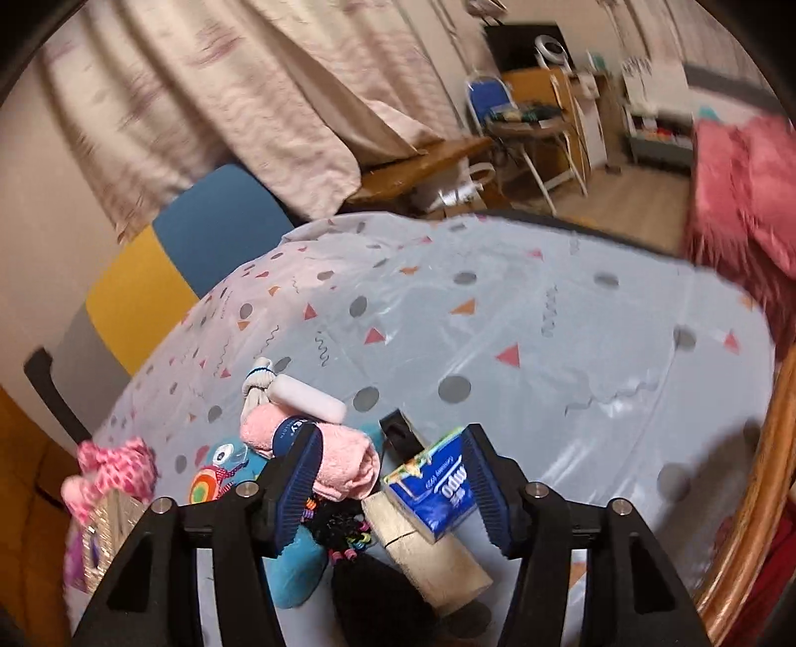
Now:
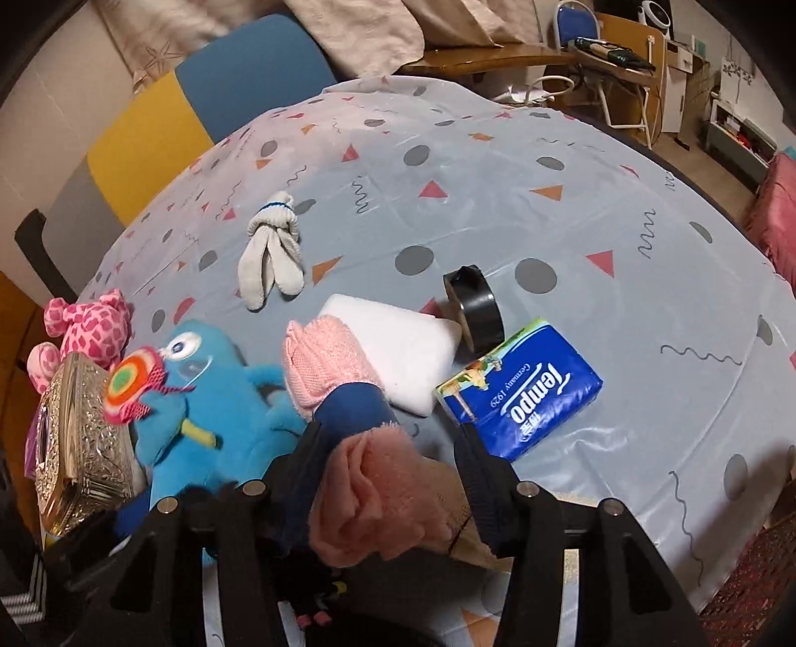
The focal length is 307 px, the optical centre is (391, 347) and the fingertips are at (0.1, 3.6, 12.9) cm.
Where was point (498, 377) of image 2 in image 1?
[429, 467]
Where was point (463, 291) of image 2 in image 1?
[393, 435]
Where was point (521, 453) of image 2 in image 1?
[453, 519]
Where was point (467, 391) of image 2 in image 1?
[407, 479]
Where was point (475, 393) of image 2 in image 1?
[413, 480]
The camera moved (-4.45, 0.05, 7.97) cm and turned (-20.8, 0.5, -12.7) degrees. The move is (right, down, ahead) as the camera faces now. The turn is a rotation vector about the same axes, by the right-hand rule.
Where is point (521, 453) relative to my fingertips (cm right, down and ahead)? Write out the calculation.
Match in image 1: (453, 519)
Lens distortion: too large to triangulate
Depth by eye ≈ 12.5 cm
Right of the camera ≈ 6.0 cm
Down from the camera ≈ 4.8 cm
From the fingertips = (right, down, depth) - fingertips = (6.0, 4.8, 12.5) - (0.1, 3.6, 12.9) = (5.9, 1.2, -0.4) cm
Would closing now pinch that exact spot? no
